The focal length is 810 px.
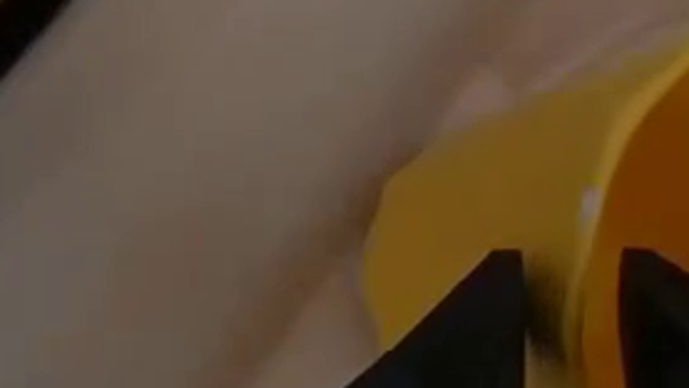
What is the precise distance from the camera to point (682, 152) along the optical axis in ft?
0.529

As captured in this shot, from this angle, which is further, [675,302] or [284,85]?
[284,85]

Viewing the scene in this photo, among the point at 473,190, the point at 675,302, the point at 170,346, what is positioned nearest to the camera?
the point at 675,302

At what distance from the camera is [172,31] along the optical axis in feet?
0.635

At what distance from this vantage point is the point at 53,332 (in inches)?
7.33

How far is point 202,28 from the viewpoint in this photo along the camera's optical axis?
19.5cm

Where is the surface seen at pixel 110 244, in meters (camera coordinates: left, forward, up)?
(0.049, 0.189, -0.011)

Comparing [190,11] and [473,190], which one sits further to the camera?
[190,11]

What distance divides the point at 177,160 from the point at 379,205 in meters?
0.047

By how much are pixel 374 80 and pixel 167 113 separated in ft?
0.160

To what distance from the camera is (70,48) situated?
0.620 ft

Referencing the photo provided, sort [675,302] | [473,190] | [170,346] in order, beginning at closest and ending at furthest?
[675,302] → [473,190] → [170,346]

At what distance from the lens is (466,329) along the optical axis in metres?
0.079

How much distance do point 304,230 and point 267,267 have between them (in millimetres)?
12

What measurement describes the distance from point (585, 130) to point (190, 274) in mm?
112

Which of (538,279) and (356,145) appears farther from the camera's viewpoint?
(356,145)

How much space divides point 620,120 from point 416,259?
0.229 ft

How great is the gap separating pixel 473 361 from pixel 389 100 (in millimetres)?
137

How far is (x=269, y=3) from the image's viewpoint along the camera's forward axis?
0.198 metres

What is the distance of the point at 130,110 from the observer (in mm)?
191

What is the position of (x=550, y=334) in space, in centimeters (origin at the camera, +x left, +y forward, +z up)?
(-2.5, 9.7, -1.7)

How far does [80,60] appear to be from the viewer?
7.45 inches

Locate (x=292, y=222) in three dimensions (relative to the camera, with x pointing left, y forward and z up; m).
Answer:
(0.011, 0.198, -0.007)
